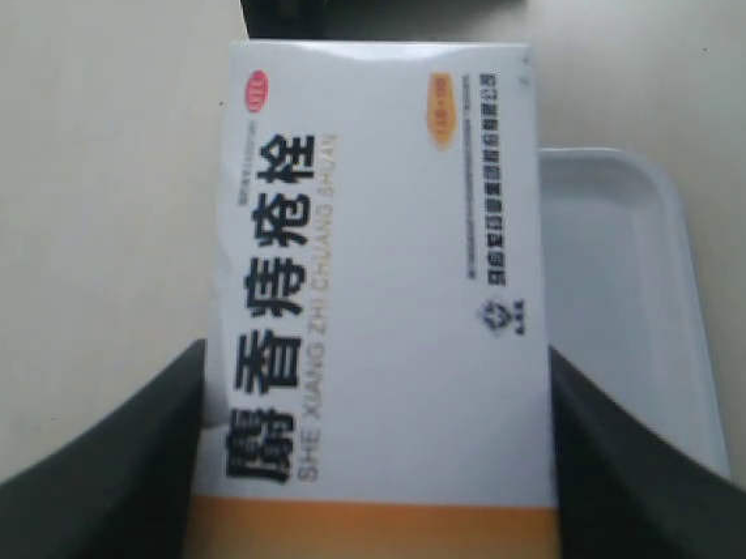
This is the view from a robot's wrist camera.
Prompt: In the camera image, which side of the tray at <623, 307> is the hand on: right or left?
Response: left

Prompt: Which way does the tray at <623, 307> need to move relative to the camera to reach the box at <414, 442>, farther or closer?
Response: closer

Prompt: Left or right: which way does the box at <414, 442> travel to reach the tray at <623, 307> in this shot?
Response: right

